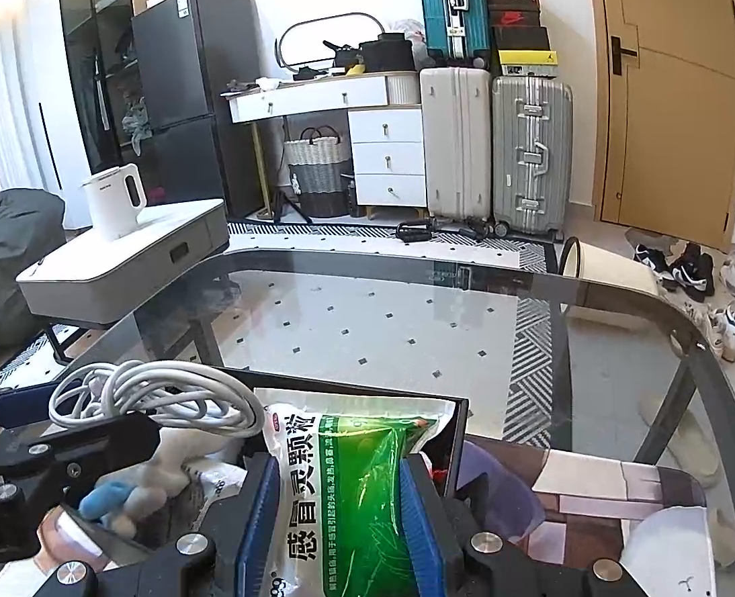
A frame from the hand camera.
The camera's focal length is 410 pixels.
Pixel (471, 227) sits 186.3 centimetres from the camera.
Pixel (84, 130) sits 228.3 centimetres from the camera.
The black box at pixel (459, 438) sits 17.2 centimetres from the camera.
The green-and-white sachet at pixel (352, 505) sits 10.6 centimetres from the camera.
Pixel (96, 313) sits 92.5 centimetres from the camera.
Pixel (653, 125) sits 166.9 centimetres from the camera.
